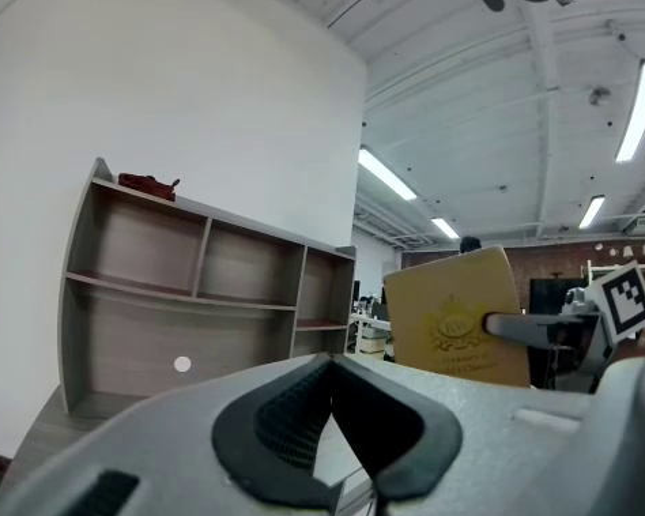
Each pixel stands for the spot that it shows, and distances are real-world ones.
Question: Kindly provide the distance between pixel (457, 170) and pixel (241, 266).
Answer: around 2.97 m

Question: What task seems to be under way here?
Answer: It looks like a flat tan item is being moved, perhaps to be put on the shelf.

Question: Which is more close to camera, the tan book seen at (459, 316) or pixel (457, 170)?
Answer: the tan book seen at (459, 316)

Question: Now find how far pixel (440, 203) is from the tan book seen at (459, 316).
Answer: around 3.84 m

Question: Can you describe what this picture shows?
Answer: A gripper's-eye view of an indoor room shows a grey wooden shelf unit with a dark red item on top, a tan book-like object with a gold emblem held at the right, and a white ceiling with strip lights.

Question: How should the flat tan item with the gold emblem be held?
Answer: Grip it firmly by its edge, keeping it steady.

